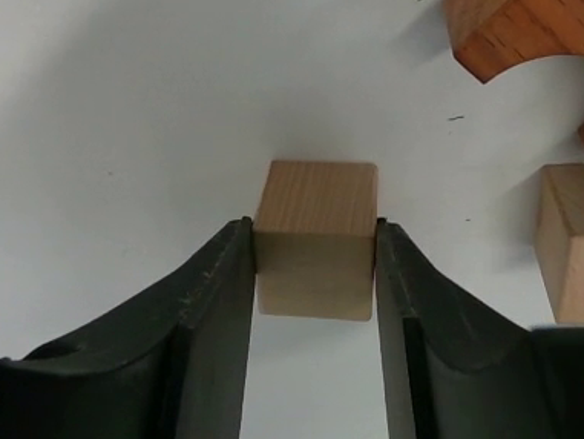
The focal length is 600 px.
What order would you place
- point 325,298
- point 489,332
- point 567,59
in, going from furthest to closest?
point 325,298
point 567,59
point 489,332

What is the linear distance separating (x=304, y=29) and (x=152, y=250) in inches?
3.49

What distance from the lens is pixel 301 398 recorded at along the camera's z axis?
232mm

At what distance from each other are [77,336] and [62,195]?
109mm

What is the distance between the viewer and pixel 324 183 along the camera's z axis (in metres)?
0.155

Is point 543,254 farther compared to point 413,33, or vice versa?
point 543,254

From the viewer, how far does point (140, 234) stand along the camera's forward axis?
188 millimetres

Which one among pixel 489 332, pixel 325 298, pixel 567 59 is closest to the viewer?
pixel 489 332

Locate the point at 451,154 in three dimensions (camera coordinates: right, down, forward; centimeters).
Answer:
(4.2, -1.7, 15.5)

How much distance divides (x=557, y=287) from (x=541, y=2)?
7.5 cm

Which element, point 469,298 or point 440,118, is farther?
point 440,118

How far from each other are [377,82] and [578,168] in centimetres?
5.8

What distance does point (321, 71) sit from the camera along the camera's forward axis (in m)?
0.145

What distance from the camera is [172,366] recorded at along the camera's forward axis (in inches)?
2.91

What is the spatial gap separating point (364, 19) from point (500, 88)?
0.124ft

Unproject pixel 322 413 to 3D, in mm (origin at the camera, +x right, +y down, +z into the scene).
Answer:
(12, 74, 237)

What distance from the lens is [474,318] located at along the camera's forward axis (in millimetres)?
84

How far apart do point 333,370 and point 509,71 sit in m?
0.126

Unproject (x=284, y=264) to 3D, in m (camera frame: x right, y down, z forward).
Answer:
(-0.002, 0.011, 0.149)

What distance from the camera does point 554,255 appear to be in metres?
0.147

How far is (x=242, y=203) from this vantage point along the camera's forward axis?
17.5 centimetres

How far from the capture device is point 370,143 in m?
0.156
